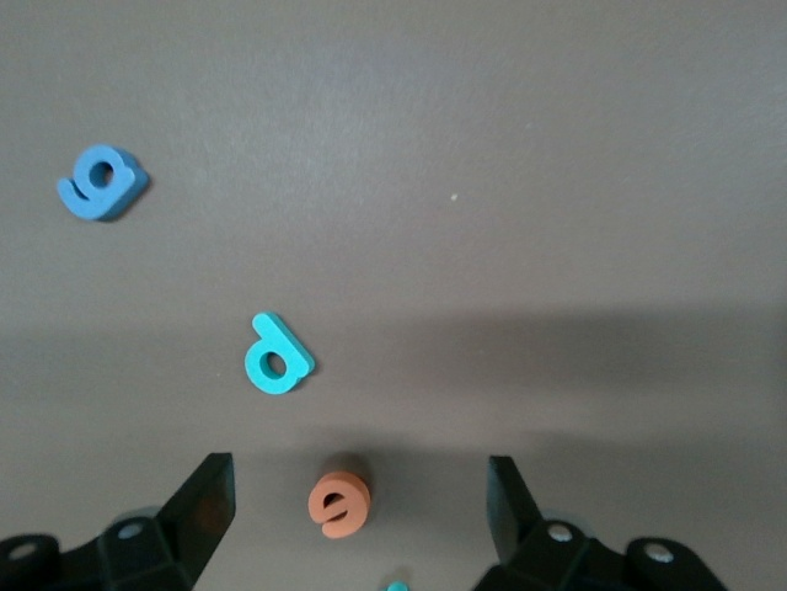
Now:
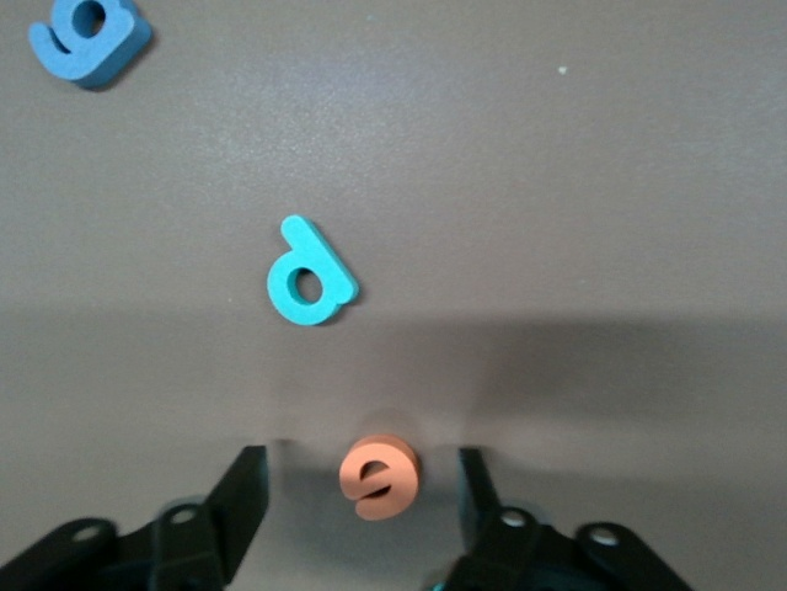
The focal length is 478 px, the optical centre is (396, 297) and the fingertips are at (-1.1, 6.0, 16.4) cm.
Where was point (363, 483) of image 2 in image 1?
[326, 510]
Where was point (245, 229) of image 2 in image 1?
[226, 323]
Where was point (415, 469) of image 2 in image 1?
[364, 497]
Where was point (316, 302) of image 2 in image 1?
[282, 376]
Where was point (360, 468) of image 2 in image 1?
[323, 499]
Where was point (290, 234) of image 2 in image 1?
[260, 327]
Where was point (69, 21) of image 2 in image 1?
[87, 176]
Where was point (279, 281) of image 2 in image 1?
[253, 362]
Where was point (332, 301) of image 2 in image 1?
[294, 375]
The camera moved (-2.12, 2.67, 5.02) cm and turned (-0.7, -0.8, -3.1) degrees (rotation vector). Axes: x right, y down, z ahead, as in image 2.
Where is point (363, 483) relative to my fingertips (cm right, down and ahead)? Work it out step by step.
Same point in image 1: (326, 510)
Lens distortion: small
Corrected for the turn = (326, 510) rotated by (0.7, 0.8, 3.1) degrees = (322, 499)
Disparity in x = 322 - 363 = -41 px
Pixels from centre = 322 - 396 = -74 px
Depth = (focal length * move right - pixels from centre * move ahead) / disparity = (478 * (-2.12) - (-74) * 5.02) / (-41) = (-1013.36 - (-371.48)) / (-41) = -641.88 / (-41) = 15.7 cm
Right of the camera = (x - centre x) * depth / focal length = (363 - 396) * 15.7 / 478 = -1.1 cm
Down from the camera = (y - centre y) * depth / focal length = (483 - 297) * 15.7 / 478 = 6.1 cm
Offset = (right, down, depth) - fingertips = (-1.1, 6.1, 15.7) - (-1.1, 6.0, 16.4) = (0.0, 0.1, -0.7) cm
Between the fingers? yes
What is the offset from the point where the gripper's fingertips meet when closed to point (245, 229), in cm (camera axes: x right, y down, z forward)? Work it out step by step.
Same point in image 1: (226, 323)
Lens distortion: small
Corrected for the turn = (226, 323) rotated by (0.7, 0.8, 3.1) degrees = (233, 308)
Disparity in y = 308 - 229 = 79 px
Pixels from centre = 308 - 297 = 11 px
Depth = (focal length * move down - pixels from centre * move ahead) / disparity = (478 * 2.67 - 11 * 5.02) / 79 = (1276.26 - 55.22) / 79 = 1221.04 / 79 = 15.5 cm
Right of the camera = (x - centre x) * depth / focal length = (245 - 396) * 15.5 / 478 = -4.9 cm
Down from the camera = (y - centre y) * depth / focal length = (229 - 297) * 15.5 / 478 = -2.2 cm
Offset = (right, down, depth) - fingertips = (-4.9, -2.2, 15.5) - (-1.1, 6.0, 16.4) = (-3.8, -8.2, -0.9) cm
Between the fingers? no
